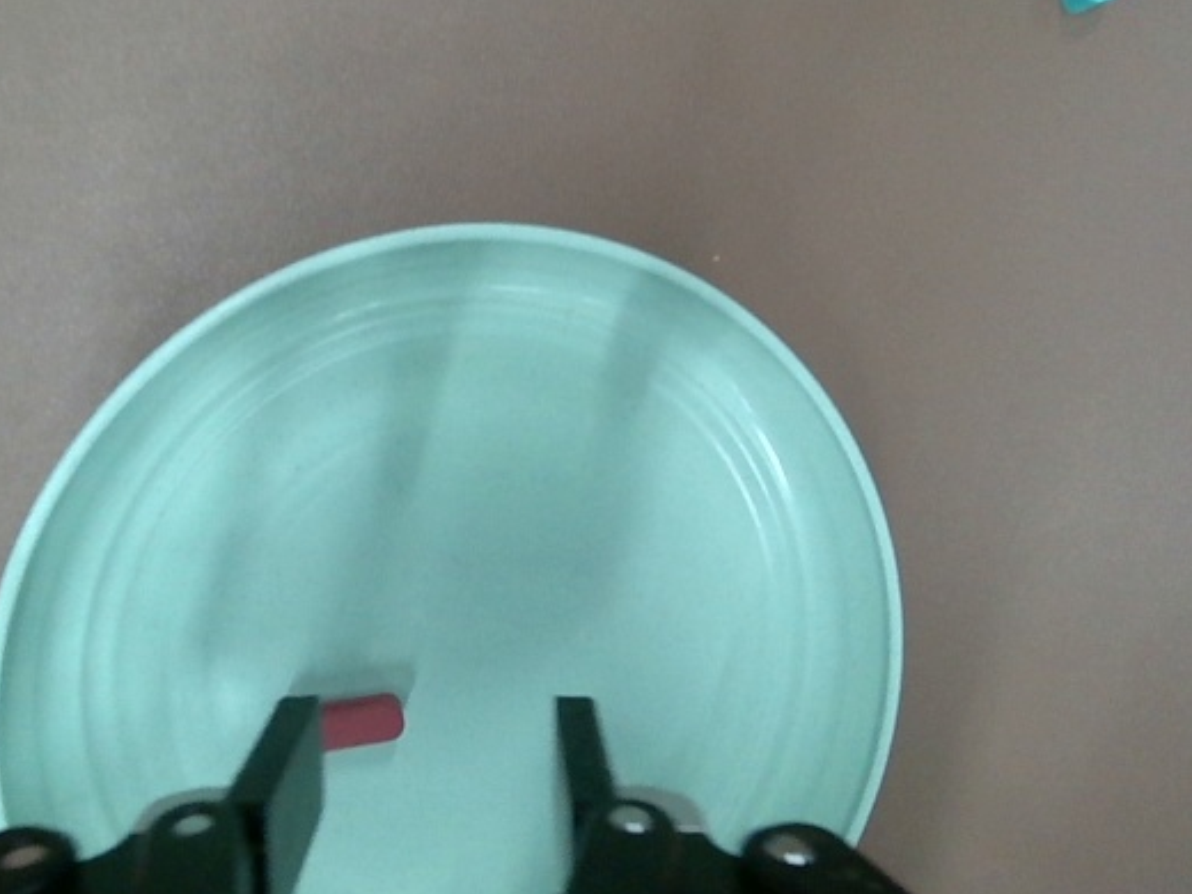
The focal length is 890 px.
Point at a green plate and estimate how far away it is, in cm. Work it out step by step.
Location: (475, 473)
Opposite edges: (1, 586), (895, 586)
Apparent size = 895 - 1 = 894 px
Physical size ~ 19.1 cm
Depth = focal length * physical size / apparent size = 890 * 19.1 / 894 = 19.0 cm
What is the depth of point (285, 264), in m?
0.196
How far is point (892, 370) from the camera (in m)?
0.233
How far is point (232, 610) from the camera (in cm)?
19.1
